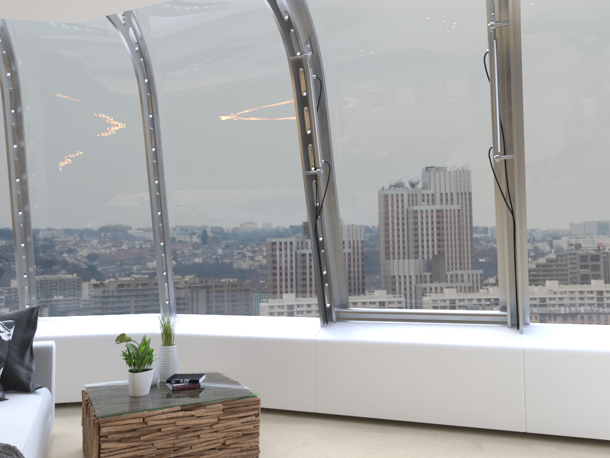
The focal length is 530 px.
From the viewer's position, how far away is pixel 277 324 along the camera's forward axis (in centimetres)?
461

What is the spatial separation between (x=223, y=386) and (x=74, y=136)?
2.72m

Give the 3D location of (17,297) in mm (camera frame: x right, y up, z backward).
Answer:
(-2721, -644, -5029)

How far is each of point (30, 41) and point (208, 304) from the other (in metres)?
2.75

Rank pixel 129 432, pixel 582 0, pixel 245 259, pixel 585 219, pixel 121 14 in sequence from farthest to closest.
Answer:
pixel 245 259
pixel 121 14
pixel 585 219
pixel 582 0
pixel 129 432

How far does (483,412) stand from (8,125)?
172 inches

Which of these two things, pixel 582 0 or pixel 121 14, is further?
pixel 121 14

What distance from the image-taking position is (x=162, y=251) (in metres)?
5.07

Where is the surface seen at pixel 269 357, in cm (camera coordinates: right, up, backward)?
(-29, -106, -437)

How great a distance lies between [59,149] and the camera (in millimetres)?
4798

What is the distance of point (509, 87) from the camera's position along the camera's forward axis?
149 inches

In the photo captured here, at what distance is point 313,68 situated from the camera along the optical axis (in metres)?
4.17

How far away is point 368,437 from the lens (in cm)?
377

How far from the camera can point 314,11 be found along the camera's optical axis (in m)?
3.96

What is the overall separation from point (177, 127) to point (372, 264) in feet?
7.02

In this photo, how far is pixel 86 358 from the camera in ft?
15.3

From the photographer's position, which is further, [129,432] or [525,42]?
[525,42]

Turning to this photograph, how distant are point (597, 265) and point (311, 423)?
2.43 m

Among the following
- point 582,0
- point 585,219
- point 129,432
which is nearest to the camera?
point 129,432

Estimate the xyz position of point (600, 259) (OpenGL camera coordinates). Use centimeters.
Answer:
(216, -23, -388)

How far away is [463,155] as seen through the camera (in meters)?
4.03

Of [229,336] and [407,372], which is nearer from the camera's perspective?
[407,372]

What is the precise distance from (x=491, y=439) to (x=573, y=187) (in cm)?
187
